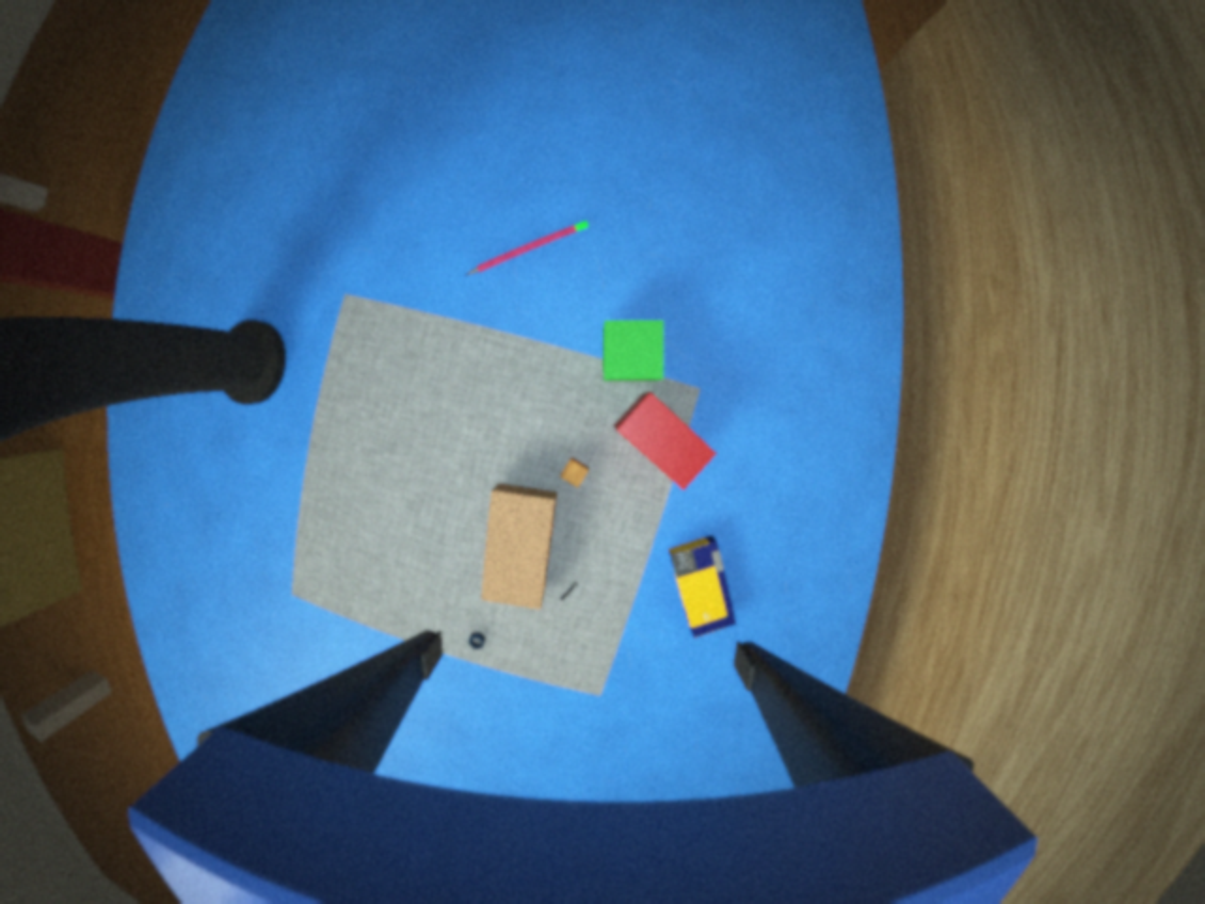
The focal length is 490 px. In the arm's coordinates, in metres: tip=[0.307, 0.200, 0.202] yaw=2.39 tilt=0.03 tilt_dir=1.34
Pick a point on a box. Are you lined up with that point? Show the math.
Box: pixel (518, 545)
Where the gripper would land: (589, 492)
Offset right in the image ≈ -0.059 m
Offset up in the image ≈ -0.041 m
Image right, in the arm's axes = (cos(yaw), sin(yaw)) = (cos(2.39), sin(2.39)) = (-0.731, 0.683)
Image up, in the arm's axes = (-sin(yaw), cos(yaw)) = (-0.683, -0.731)
Move = offset right * image right + offset up * image up = -0.059 * (-0.731, 0.683) + (-0.041) * (-0.683, -0.731) = (0.071, -0.010) m
Target = tip + move = (0.307, 0.200) + (0.071, -0.010) = (0.378, 0.190) m
Distance to move = sqrt(0.071^2 + (-0.010)^2) = 0.072 m
Lined up (within 0.02 m)? 0.072 >= 0.02, so no
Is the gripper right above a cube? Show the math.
Cube: pixel (575, 471)
Where the gripper would land: (589, 492)
Offset right in the image ≈ -0.012 m
Offset up in the image ≈ 0.022 m
Image right, in the arm's axes = (cos(yaw), sin(yaw)) = (cos(2.39), sin(2.39)) = (-0.731, 0.683)
Image up, in the arm's axes = (-sin(yaw), cos(yaw)) = (-0.683, -0.731)
Move = offset right * image right + offset up * image up = -0.012 * (-0.731, 0.683) + 0.022 * (-0.683, -0.731) = (-0.006, -0.024) m
Target = tip + move = (0.307, 0.200) + (-0.006, -0.024) = (0.301, 0.176) m
Distance to move = sqrt((-0.006)^2 + (-0.024)^2) = 0.025 m
Lined up (within 0.02 m)? 0.025 >= 0.02, so no
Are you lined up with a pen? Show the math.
Pen: pixel (530, 247)
Where the gripper would land: (589, 492)
Offset right in the image ≈ -0.063 m
Offset up in the image ≈ 0.223 m
Image right, in the arm's axes = (cos(yaw), sin(yaw)) = (cos(2.39), sin(2.39)) = (-0.731, 0.683)
Image up, in the arm's axes = (-sin(yaw), cos(yaw)) = (-0.683, -0.731)
Move = offset right * image right + offset up * image up = -0.063 * (-0.731, 0.683) + 0.223 * (-0.683, -0.731) = (-0.106, -0.206) m
Target = tip + move = (0.307, 0.200) + (-0.106, -0.206) = (0.201, -0.006) m
Distance to move = sqrt((-0.106)^2 + (-0.206)^2) = 0.232 m
Lined up (within 0.02 m)? 0.232 >= 0.02, so no
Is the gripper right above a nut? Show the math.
Nut: pixel (475, 645)
Where the gripper would land: (589, 492)
Offset right in the image ≈ -0.110 m
Offset up in the image ≈ -0.163 m
Image right, in the arm's axes = (cos(yaw), sin(yaw)) = (cos(2.39), sin(2.39)) = (-0.731, 0.683)
Image up, in the arm's axes = (-sin(yaw), cos(yaw)) = (-0.683, -0.731)
Move = offset right * image right + offset up * image up = -0.110 * (-0.731, 0.683) + (-0.163) * (-0.683, -0.731) = (0.192, 0.044) m
Target = tip + move = (0.307, 0.200) + (0.192, 0.044) = (0.499, 0.244) m
Distance to move = sqrt(0.192^2 + 0.044^2) = 0.197 m
Lined up (within 0.02 m)? 0.197 >= 0.02, so no
